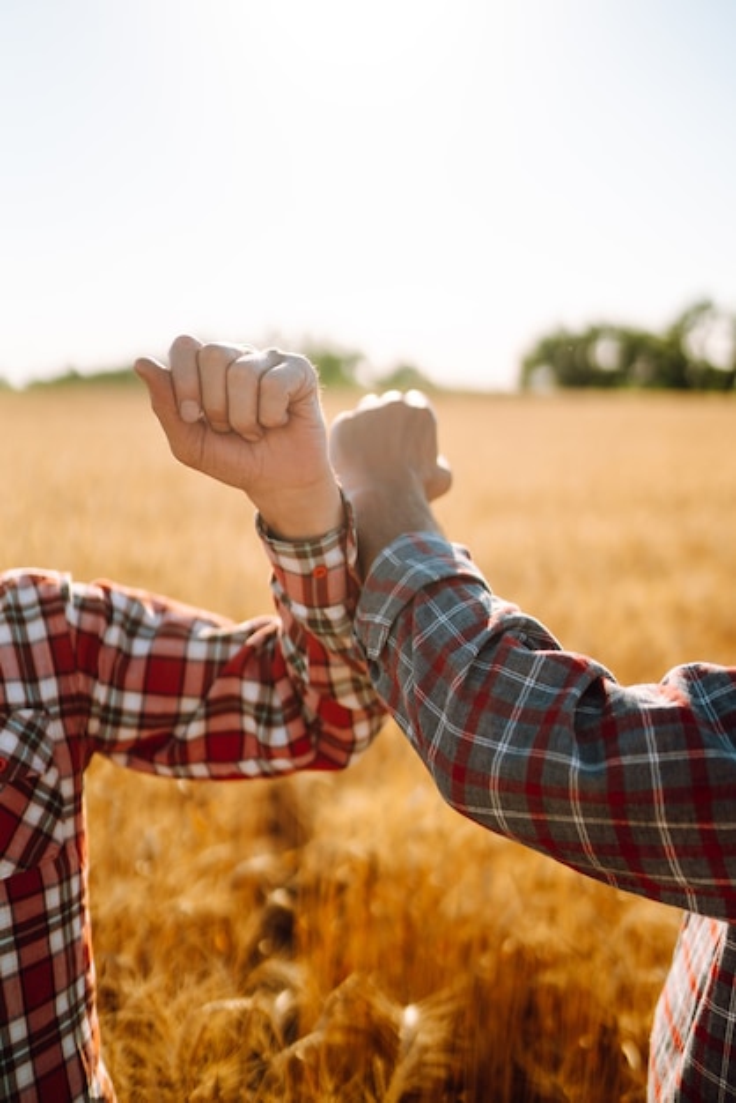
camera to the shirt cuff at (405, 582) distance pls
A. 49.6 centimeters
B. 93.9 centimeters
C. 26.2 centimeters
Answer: B. 93.9 centimeters
